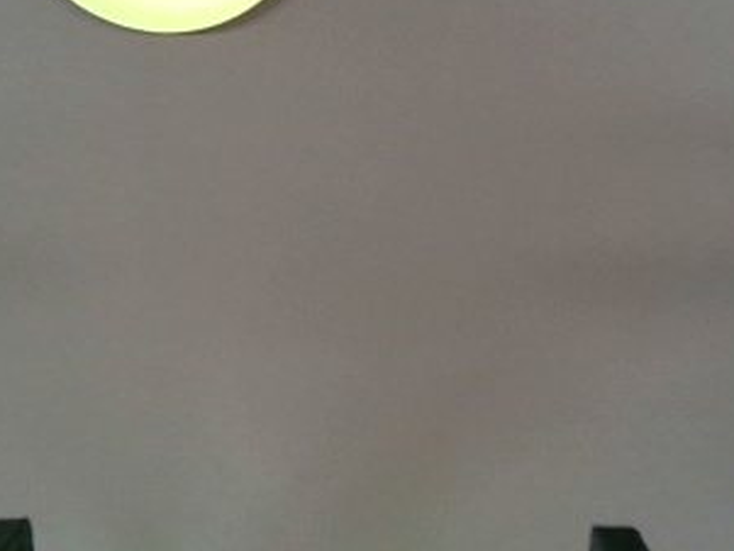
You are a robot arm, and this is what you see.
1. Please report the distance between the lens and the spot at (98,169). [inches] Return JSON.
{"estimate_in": 24.3}
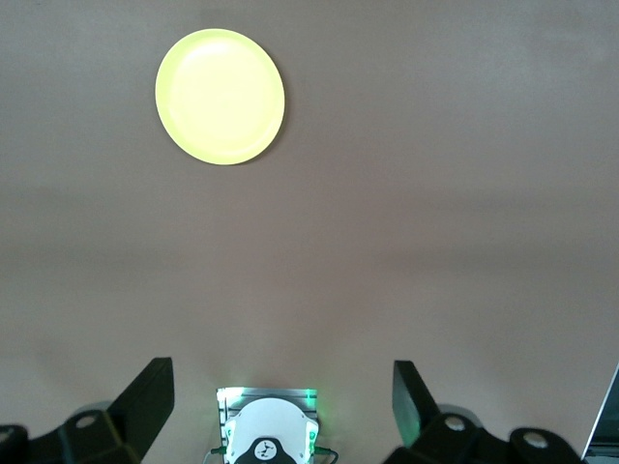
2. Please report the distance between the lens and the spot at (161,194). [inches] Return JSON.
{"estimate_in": 23.7}
